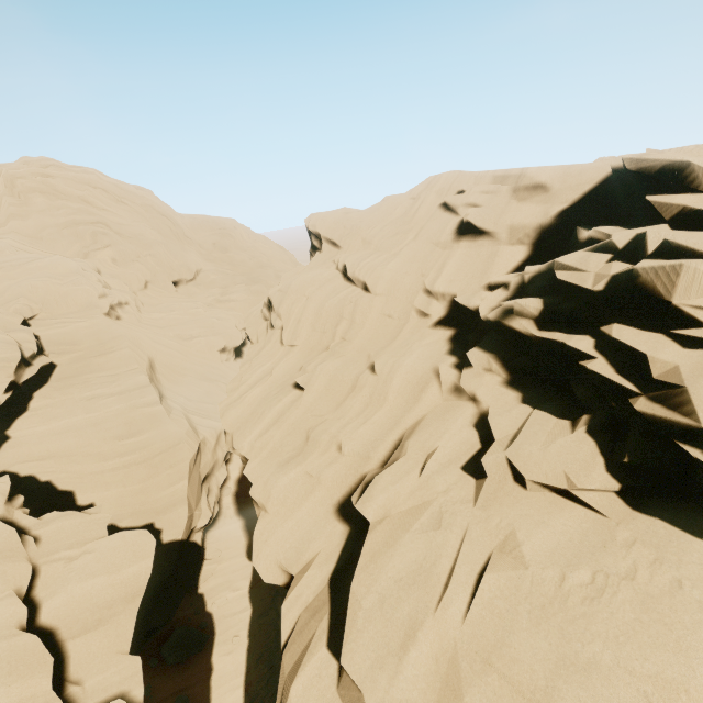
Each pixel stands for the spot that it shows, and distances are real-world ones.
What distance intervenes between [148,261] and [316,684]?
116ft

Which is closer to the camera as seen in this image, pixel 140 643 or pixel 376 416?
pixel 376 416

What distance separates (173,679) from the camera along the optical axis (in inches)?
552

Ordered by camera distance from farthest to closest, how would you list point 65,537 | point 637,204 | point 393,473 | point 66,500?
point 66,500, point 65,537, point 637,204, point 393,473

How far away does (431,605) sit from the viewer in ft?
11.3

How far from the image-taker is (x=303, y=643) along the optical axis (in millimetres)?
4102

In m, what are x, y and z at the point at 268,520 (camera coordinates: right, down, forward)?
(-1.46, 2.98, 6.20)

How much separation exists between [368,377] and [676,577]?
217 inches

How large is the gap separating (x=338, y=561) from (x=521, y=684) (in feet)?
8.78

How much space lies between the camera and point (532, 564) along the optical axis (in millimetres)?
3357

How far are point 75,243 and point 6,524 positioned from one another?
2757 centimetres

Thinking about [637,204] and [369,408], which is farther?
[369,408]

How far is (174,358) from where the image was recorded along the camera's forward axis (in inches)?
992

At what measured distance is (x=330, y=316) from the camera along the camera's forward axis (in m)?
10.0

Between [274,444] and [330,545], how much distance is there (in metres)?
2.66

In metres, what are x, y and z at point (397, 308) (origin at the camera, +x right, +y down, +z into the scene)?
(1.18, -1.12, 9.10)

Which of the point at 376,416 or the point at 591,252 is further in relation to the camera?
the point at 376,416

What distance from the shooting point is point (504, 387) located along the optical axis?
566 cm

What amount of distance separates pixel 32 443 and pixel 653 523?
21048mm

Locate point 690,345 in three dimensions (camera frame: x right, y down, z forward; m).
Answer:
(3.55, -0.06, 3.68)

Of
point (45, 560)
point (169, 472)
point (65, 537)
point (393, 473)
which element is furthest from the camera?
point (169, 472)

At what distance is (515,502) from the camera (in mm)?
4039

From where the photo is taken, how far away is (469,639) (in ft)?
10.1
